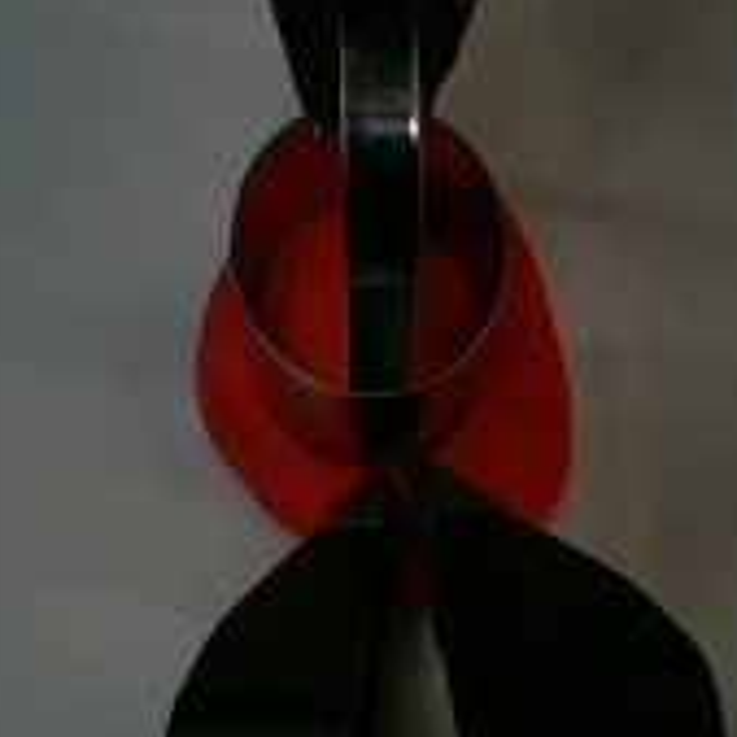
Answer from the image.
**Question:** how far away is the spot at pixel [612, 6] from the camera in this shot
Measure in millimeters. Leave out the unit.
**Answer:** 225

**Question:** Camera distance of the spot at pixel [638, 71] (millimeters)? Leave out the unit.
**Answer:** 214

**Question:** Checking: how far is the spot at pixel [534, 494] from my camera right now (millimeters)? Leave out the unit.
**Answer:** 153

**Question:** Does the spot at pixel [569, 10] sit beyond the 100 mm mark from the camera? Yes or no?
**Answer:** yes

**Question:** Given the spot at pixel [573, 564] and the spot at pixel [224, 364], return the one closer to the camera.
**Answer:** spot at pixel [573, 564]

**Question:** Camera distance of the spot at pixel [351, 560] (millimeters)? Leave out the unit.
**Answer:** 105

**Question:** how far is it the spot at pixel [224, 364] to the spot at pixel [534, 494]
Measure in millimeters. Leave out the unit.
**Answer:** 75

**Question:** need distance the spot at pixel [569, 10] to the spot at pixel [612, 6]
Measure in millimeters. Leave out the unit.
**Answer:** 15

